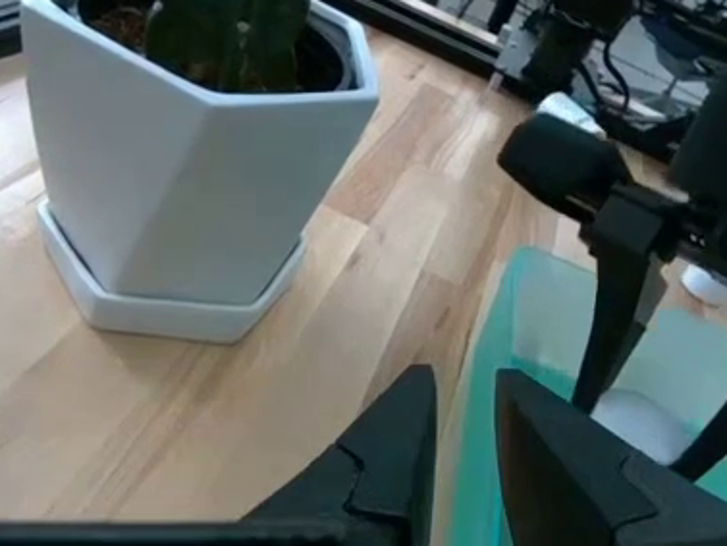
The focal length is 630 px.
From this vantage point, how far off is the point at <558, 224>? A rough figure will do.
517 mm or so.
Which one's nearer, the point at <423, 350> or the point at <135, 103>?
Should be the point at <135, 103>.
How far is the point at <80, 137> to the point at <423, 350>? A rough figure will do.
Approximately 201 mm.
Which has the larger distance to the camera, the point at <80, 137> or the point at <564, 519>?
The farther one is the point at <80, 137>.
